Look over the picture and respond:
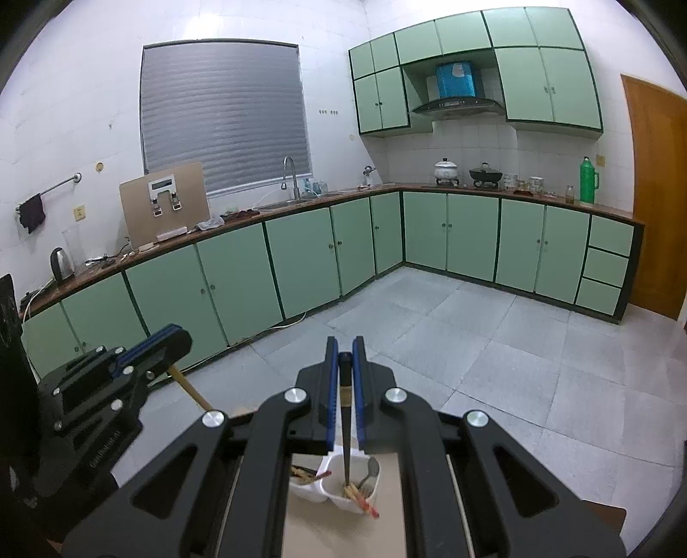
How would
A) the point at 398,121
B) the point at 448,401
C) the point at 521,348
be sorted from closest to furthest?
the point at 448,401 → the point at 521,348 → the point at 398,121

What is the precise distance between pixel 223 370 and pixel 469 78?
2.878 m

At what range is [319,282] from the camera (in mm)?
1887

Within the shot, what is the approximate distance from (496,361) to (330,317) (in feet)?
3.743

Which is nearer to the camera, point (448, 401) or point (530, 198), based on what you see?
point (448, 401)

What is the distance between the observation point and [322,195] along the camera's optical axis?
7.003 ft

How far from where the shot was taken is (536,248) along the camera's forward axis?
155.7 centimetres

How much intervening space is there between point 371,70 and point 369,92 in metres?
0.264

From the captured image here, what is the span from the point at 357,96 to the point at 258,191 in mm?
1507

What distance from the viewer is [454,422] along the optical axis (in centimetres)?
7.0

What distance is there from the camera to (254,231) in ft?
4.871

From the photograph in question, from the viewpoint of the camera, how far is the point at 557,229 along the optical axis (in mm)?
1372

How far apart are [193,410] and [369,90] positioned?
300.1 cm

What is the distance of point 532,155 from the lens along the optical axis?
1.662 meters

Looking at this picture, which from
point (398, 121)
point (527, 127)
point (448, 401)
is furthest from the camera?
point (398, 121)

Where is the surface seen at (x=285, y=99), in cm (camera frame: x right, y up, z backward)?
(-51.2, 158.0, -185.8)

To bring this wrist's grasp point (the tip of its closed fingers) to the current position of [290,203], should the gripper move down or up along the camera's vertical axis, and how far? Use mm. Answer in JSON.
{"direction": "up", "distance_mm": 595}

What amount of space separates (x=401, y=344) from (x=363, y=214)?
3.461 ft

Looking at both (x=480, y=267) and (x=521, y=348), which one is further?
(x=480, y=267)

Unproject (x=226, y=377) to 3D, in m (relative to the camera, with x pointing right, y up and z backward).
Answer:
(-0.688, -0.560, -1.348)

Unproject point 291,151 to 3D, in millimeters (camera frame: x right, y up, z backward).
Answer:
(-460, 1119, -2053)

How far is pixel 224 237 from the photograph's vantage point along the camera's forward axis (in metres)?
1.366

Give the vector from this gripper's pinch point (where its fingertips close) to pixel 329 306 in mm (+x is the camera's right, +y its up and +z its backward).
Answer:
(-115, -162, -1877)

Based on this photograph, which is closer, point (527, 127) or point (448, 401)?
point (448, 401)

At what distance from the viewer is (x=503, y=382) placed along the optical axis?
1078 mm

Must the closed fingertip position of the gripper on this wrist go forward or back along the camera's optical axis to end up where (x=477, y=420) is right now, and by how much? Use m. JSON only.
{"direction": "back", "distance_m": 0.066}

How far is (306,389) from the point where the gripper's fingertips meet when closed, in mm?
44
